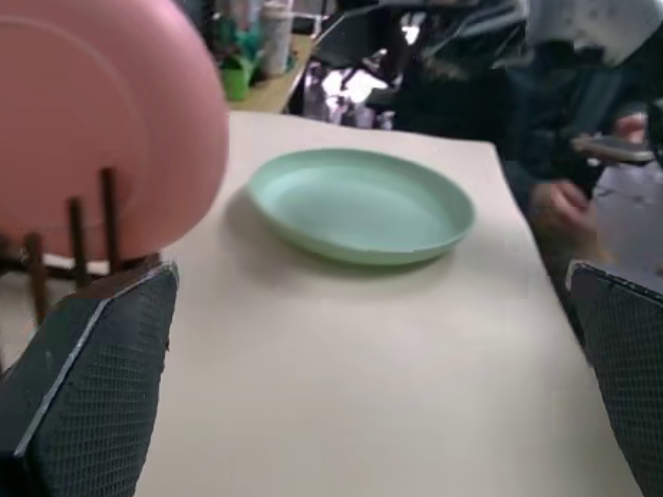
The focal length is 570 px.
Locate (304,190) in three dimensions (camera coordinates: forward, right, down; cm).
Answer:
(51.9, -2.4, -5.3)

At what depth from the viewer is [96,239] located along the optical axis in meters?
0.331

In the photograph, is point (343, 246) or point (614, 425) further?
point (343, 246)

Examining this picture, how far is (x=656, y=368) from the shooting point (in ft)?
0.256

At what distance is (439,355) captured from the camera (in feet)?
1.133

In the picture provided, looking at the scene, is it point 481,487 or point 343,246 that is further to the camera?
point 343,246

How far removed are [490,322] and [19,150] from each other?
308 millimetres

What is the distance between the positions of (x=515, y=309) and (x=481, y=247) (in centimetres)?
8.3

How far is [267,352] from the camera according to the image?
12.95 inches

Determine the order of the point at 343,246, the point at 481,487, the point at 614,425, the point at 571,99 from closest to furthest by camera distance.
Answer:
the point at 614,425 → the point at 481,487 → the point at 343,246 → the point at 571,99

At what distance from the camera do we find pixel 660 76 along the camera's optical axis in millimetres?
381

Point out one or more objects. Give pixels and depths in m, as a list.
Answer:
- pink plate [59, 95]: 0.288 m

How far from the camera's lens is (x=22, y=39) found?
0.275 metres

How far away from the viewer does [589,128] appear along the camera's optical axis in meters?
0.960

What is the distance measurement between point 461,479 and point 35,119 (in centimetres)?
28.6

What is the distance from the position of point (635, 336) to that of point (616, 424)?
0.049ft

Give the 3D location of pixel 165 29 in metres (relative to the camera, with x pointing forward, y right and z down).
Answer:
(0.279, -0.083, -0.110)

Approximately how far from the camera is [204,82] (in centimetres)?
29.7
